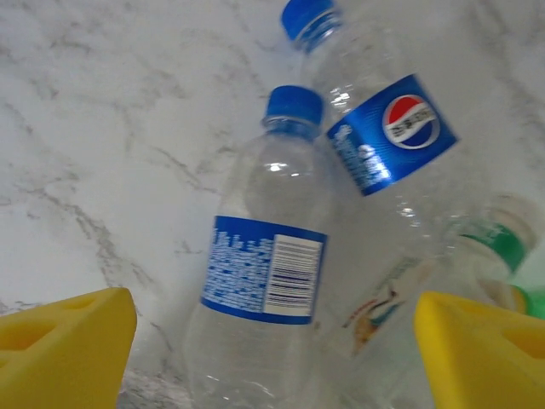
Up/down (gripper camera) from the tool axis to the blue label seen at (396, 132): Up.
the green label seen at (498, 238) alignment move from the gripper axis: Right: 0.128 m, down: 0.038 m.
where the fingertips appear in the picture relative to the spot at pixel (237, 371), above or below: Above.
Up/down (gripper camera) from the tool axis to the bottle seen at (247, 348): Down.
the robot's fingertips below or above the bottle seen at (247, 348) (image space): Above.
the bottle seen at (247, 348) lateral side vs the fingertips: Left.
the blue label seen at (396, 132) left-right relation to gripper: Right.
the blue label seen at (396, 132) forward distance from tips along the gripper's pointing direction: 0.087 m.
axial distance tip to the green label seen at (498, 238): 0.089 m.
